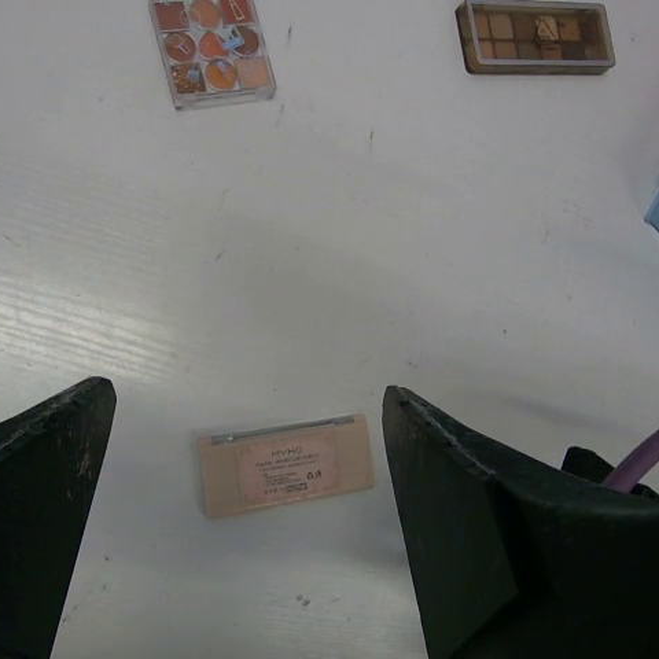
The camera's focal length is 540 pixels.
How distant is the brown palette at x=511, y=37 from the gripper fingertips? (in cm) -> 38.9
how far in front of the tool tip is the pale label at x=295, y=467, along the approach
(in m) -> 0.059
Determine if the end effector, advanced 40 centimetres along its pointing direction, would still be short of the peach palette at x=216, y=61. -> no
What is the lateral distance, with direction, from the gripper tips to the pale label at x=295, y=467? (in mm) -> 23 right
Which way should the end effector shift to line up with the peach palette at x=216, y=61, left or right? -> left
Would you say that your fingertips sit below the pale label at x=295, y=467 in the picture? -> no
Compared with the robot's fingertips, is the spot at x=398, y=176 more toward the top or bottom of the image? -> top
